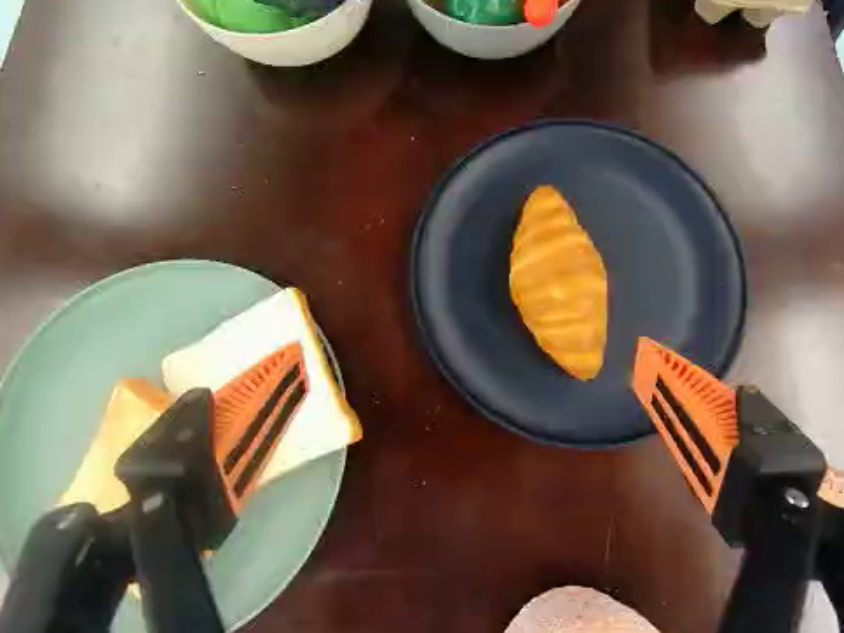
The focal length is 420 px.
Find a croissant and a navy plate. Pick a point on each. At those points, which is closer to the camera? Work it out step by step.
Croissant: pixel (555, 278), depth ≈ 28.4 cm
Navy plate: pixel (660, 231), depth ≈ 33.9 cm
Depths: 28.4 < 33.9
Answer: croissant
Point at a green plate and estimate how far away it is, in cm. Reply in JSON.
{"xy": [114, 332], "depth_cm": 31.0}
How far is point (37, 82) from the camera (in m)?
0.37
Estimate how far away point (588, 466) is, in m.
0.30
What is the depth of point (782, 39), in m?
0.39
